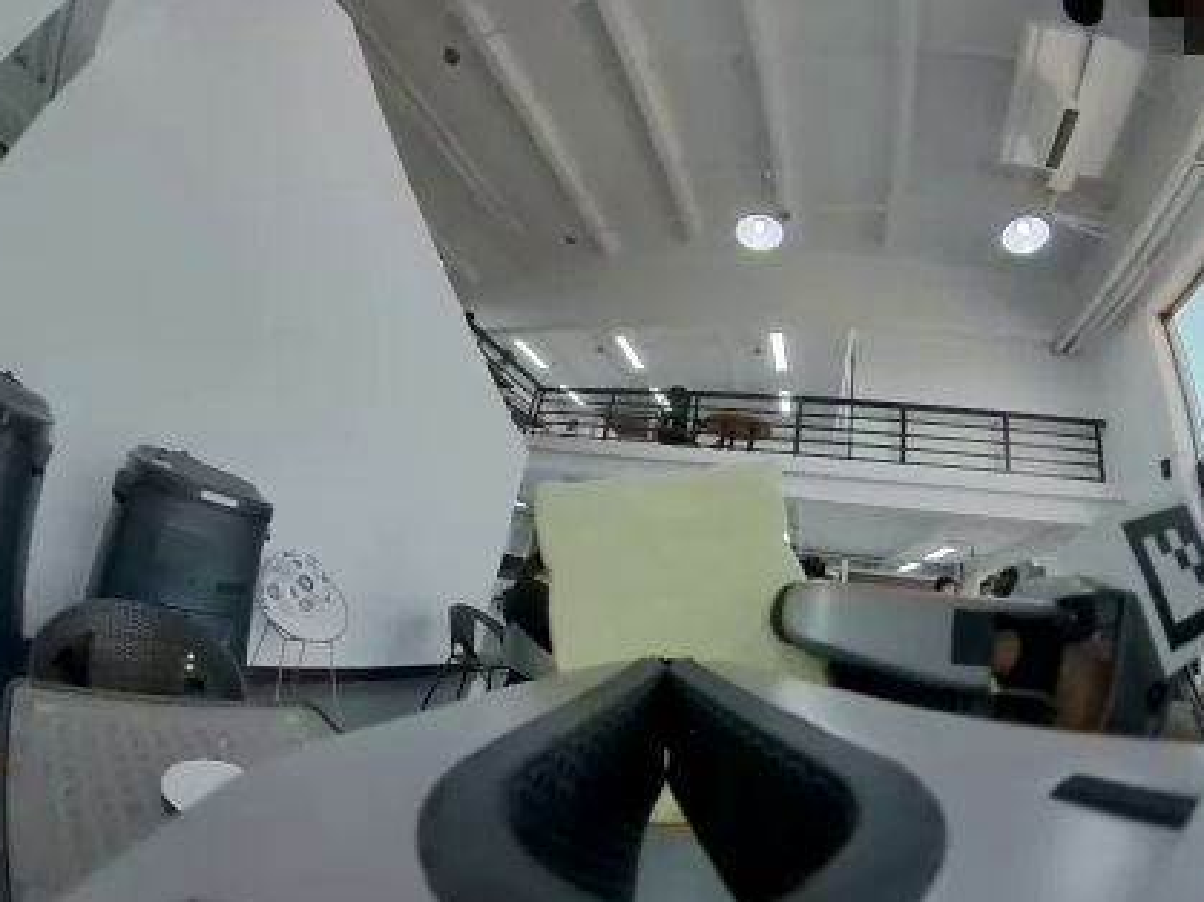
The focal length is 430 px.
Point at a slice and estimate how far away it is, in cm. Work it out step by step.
Location: (665, 570)
Edge pixels: (548, 594), (800, 569)
Apparent span = sqrt((800 - 548)^2 + (594 - 569)^2) = 253 px
Actual span: about 9.8 cm
Distance = focal length * actual span / apparent span = 430 * 9.8 / 253 = 16.7 cm
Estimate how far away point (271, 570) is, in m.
1.74
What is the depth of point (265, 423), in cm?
177.6
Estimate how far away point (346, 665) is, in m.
2.20
